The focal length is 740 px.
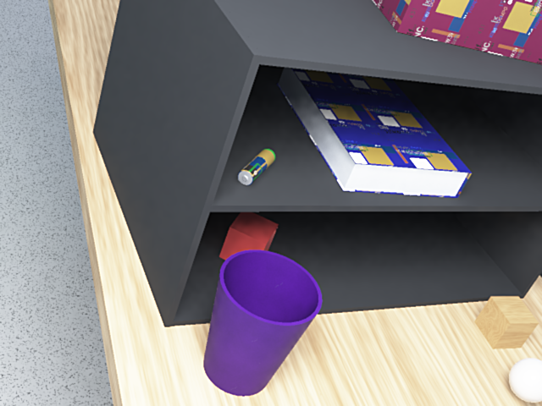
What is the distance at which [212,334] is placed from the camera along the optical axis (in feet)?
1.989

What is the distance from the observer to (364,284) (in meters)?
0.794

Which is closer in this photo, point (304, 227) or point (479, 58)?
point (479, 58)

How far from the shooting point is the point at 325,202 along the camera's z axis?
645 millimetres

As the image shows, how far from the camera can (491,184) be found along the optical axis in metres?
0.773

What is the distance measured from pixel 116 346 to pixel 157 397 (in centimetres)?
6.1

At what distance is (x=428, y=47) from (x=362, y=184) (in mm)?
134

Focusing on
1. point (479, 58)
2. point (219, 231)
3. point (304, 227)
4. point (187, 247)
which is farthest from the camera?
point (304, 227)

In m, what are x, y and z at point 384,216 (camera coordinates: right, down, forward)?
(0.141, 0.017, 0.916)

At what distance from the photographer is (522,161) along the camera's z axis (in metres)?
0.843

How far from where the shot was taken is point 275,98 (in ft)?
2.548

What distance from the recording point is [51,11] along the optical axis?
114.4 centimetres

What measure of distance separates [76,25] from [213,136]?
23.95 inches

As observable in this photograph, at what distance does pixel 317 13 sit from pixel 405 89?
31.5cm

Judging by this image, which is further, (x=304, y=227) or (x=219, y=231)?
(x=304, y=227)

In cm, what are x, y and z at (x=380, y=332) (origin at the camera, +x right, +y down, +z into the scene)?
(11.1, 13.2, 74.9)

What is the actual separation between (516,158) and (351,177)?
0.912 feet

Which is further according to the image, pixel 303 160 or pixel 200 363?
pixel 303 160

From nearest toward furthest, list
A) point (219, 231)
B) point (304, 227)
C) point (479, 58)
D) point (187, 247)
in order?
point (187, 247)
point (479, 58)
point (219, 231)
point (304, 227)

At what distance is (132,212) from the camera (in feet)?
2.440

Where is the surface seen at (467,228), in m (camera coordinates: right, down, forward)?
(0.253, 0.033, 0.954)

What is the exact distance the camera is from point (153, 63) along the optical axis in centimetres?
69.0

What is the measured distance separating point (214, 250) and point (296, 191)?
0.153m
